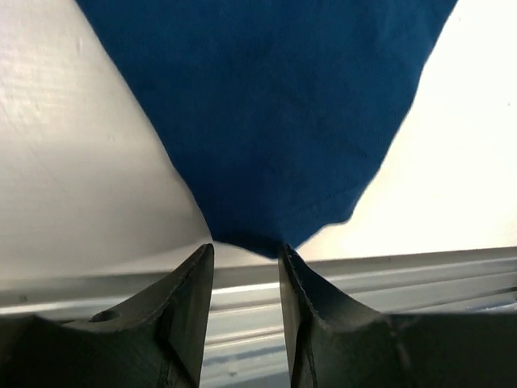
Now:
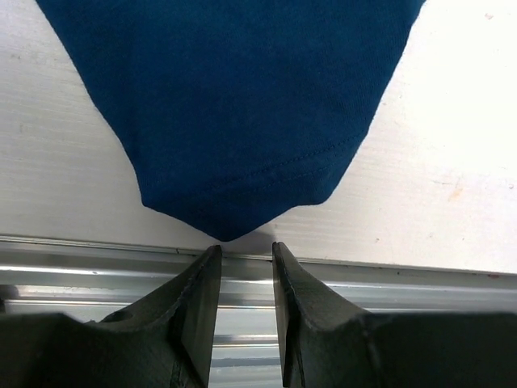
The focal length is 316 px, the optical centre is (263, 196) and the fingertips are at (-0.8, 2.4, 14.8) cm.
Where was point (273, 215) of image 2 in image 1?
[307, 234]
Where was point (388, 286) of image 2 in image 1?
[387, 272]
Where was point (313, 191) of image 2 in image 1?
[340, 212]
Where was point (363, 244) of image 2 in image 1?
[376, 243]
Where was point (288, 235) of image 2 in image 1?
[311, 245]
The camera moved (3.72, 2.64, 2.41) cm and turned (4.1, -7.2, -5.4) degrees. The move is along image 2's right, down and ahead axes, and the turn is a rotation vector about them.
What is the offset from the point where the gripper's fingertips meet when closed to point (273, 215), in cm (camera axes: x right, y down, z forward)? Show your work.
In image 1: (307, 234)
Lens distortion: small
Without the rotation = (307, 234) rotated by (-4.1, 7.2, 5.4) degrees = (344, 265)
Parallax in x = 344 − 273 = 71 px
Pixels from centre = 344 − 263 = 81 px
Depth = (focal length × move right − pixels from centre × move ahead) ÷ parallax = (316 × 3.72 − 81 × 2.41) ÷ 71 = (1175.52 − 195.21) ÷ 71 = 980.31 ÷ 71 = 13.8 cm
Right of the camera = (x − centre x) × depth ÷ focal length = (273 − 263) × 13.8 ÷ 316 = 0.4 cm
Down from the camera = (y − centre y) × depth ÷ focal length = (215 − 196) × 13.8 ÷ 316 = 0.8 cm
From the fingertips = (right, down, depth) − fingertips = (0.4, 0.8, 13.8) − (-0.8, 2.4, 14.8) = (1.2, -1.6, -1.0) cm
If I closed now, would that point be between the fingertips? maybe
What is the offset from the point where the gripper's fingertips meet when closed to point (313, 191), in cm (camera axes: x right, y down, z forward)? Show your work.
In image 1: (340, 212)
Lens distortion: small
Without the rotation = (340, 212) rotated by (-4.1, 7.2, 5.4) degrees = (381, 245)
Parallax in x = 381 − 313 = 68 px
Pixels from centre = 381 − 263 = 118 px
Depth = (focal length × move right − pixels from centre × move ahead) ÷ parallax = (316 × 3.72 − 118 × 2.41) ÷ 68 = (1175.52 − 284.38) ÷ 68 = 891.14 ÷ 68 = 13.1 cm
Right of the camera = (x − centre x) × depth ÷ focal length = (313 − 263) × 13.1 ÷ 316 = 2.1 cm
Down from the camera = (y − centre y) × depth ÷ focal length = (191 − 196) × 13.1 ÷ 316 = -0.2 cm
From the fingertips = (right, down, depth) − fingertips = (2.1, -0.2, 13.1) − (-0.8, 2.4, 14.8) = (2.9, -2.6, -1.7) cm
If I closed now, would that point be between the fingertips? no
